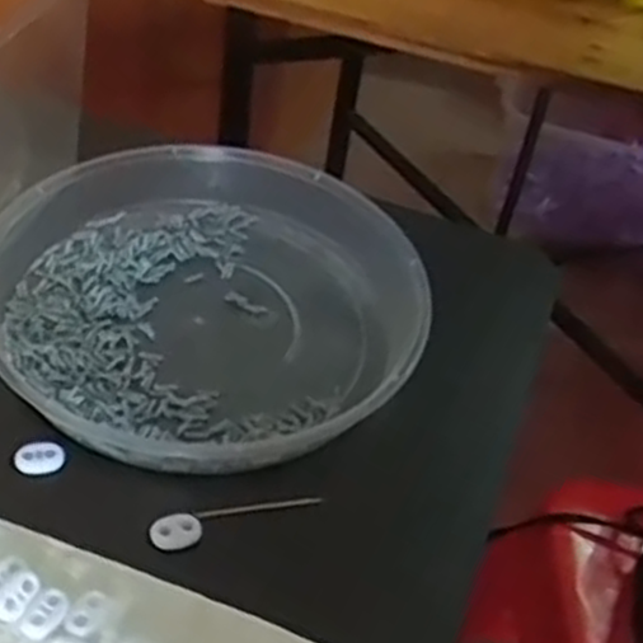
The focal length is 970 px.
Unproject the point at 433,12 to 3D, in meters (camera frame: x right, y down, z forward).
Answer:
(0.097, -0.273, 0.871)

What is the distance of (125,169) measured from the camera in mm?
580

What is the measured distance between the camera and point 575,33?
34.73 inches

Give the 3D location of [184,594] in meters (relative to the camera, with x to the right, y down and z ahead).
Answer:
(-0.059, 0.115, 0.411)

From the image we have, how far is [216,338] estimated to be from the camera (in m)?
0.52

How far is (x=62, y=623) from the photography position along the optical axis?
0.39 metres

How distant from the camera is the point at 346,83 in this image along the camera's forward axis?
175.4 cm

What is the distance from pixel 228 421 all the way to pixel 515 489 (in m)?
1.03

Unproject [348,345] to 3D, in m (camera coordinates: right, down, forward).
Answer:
(0.013, 0.012, 0.527)

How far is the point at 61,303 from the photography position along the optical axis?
1.698 ft

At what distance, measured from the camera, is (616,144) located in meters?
1.80

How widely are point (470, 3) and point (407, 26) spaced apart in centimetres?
6.6

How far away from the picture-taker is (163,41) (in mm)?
1345

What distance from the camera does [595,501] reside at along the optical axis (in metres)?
0.86
